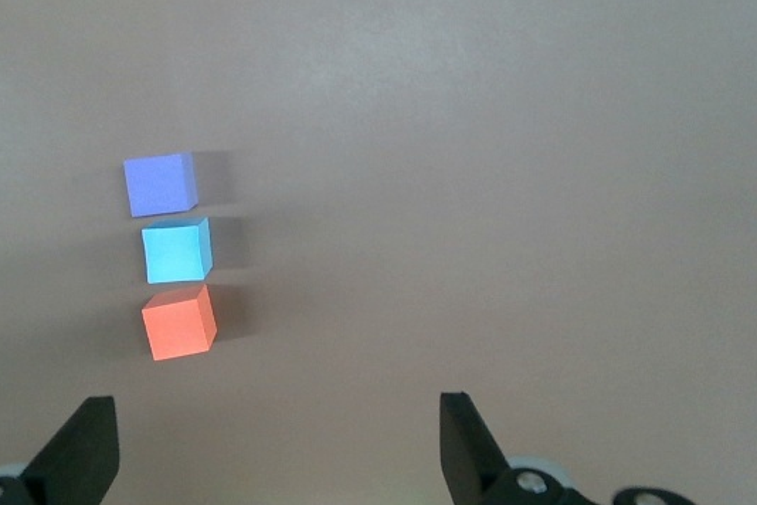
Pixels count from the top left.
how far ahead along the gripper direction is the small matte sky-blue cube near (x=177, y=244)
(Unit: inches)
16.7 inches.
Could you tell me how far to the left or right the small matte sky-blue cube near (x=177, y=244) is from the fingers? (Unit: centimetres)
13.3 centimetres left.
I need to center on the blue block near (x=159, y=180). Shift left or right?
Left.
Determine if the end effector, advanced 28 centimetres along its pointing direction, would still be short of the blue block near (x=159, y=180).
Yes.
